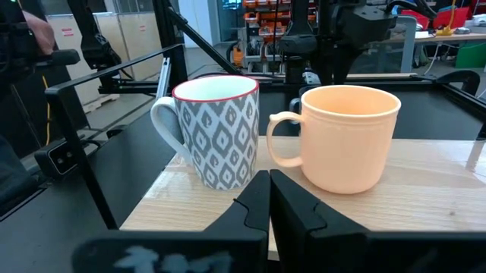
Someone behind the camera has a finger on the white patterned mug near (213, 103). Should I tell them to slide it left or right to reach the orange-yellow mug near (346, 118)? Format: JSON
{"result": "right"}
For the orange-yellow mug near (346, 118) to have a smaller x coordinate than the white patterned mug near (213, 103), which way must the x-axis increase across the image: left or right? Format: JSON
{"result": "left"}
